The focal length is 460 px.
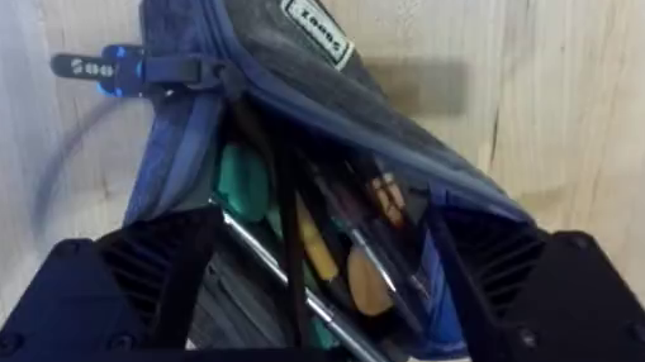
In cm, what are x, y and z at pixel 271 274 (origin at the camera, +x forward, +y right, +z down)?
(23.4, -2.6, 4.7)

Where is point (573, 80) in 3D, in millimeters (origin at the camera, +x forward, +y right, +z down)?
(254, 137, -55)

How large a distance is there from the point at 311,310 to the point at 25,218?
0.157 metres

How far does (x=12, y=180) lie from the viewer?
0.778 ft

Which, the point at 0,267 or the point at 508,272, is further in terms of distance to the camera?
the point at 0,267

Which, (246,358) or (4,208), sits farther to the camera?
(4,208)

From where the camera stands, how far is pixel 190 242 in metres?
0.162

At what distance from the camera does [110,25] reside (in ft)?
0.729

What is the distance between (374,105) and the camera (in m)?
0.185

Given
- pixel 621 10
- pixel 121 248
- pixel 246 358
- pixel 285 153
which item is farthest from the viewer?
pixel 621 10

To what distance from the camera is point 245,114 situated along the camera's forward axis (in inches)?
8.60

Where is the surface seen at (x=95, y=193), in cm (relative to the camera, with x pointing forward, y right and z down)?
(24.3, -11.9, 0.6)

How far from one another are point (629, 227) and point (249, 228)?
228mm

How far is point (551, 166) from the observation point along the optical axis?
0.266 metres

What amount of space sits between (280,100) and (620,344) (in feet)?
0.431

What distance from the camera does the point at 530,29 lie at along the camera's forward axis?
0.244 metres

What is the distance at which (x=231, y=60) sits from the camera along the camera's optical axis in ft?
0.588

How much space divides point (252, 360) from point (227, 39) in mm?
124

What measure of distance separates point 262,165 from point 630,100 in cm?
20.8

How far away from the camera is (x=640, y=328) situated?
0.368ft

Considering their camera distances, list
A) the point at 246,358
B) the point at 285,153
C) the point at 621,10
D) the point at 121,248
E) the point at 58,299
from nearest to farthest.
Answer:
the point at 246,358
the point at 58,299
the point at 121,248
the point at 285,153
the point at 621,10

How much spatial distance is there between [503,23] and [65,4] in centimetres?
21.8

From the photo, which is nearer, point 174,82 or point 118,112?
point 174,82
